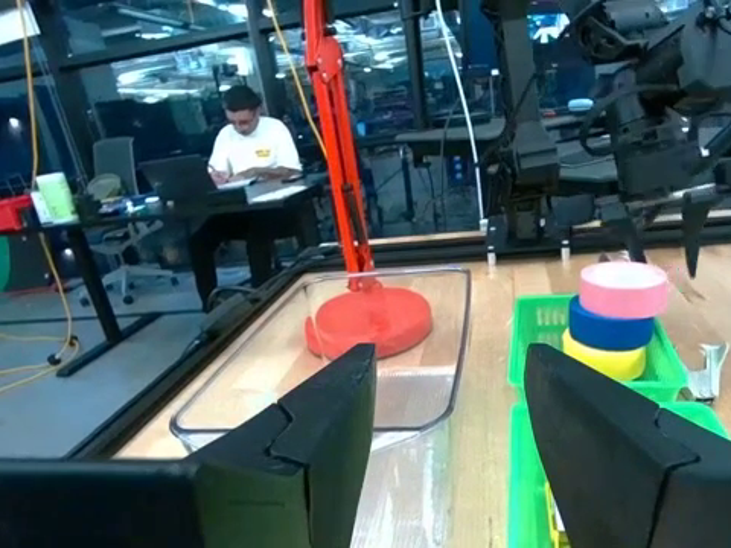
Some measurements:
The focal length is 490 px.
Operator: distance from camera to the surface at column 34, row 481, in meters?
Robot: approx. 0.037 meters
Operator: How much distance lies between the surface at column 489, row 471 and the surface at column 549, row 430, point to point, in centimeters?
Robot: approx. 28.1 centimeters
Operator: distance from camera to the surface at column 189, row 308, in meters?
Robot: approx. 3.442 meters
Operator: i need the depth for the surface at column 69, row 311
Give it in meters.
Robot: approx. 3.637 meters
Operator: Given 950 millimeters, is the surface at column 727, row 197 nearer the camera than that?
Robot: yes
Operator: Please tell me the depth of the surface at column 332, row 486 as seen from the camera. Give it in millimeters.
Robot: approx. 70 millimeters
